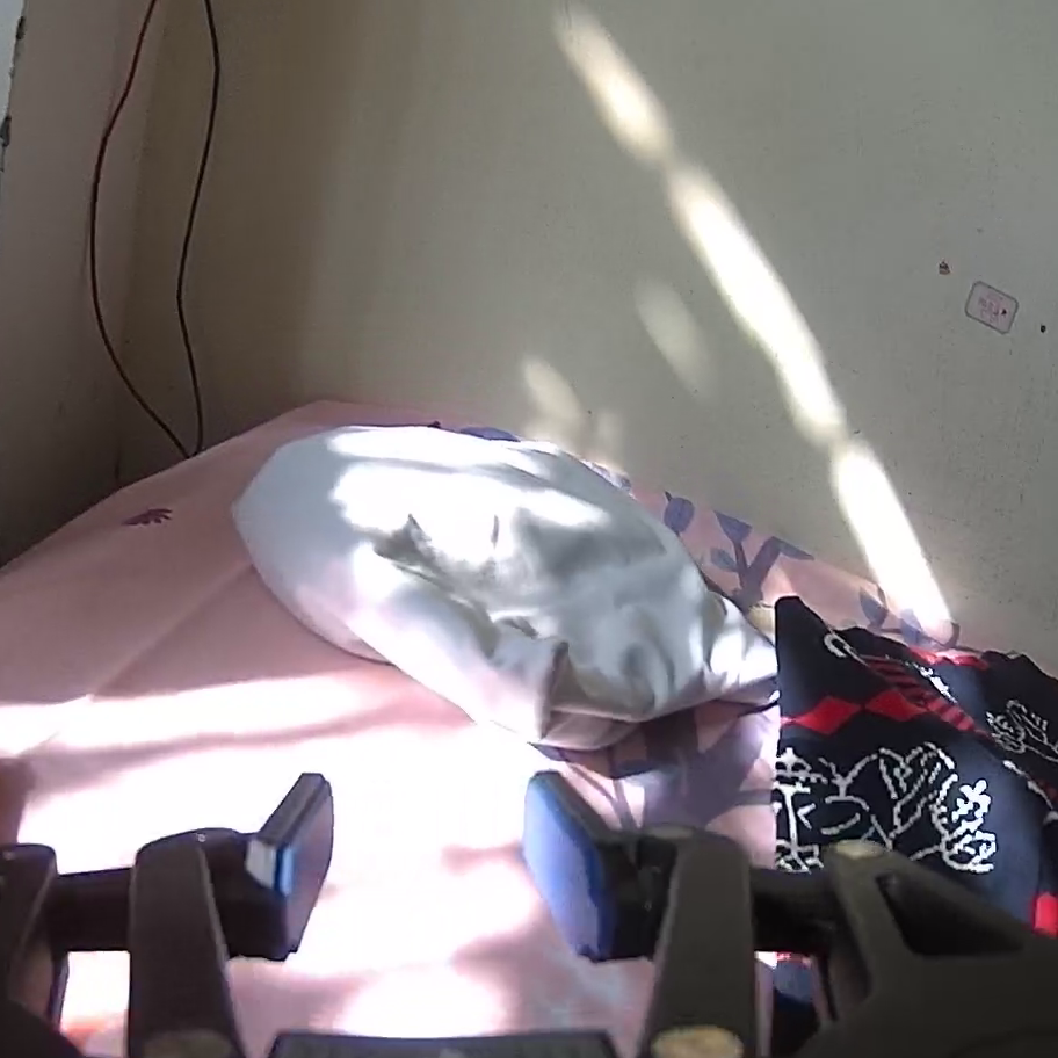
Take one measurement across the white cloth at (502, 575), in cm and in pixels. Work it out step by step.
Physical span ≈ 21.9 cm
Endpoints: (273, 454), (727, 694)
Span in pixels = √((727 − 273)² + (694 − 454)²) = 514 px
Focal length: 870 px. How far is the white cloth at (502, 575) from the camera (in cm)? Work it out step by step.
Depth = focal length × physical span ÷ span in pixels = 870 × 21.9 ÷ 514 = 37.1 cm
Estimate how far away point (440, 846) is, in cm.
25.4
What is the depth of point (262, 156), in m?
0.523
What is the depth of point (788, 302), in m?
0.477
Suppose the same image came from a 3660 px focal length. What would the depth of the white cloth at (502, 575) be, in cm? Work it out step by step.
Depth = focal length × physical span ÷ span in pixels = 3660 × 21.9 ÷ 514 = 155.9 cm
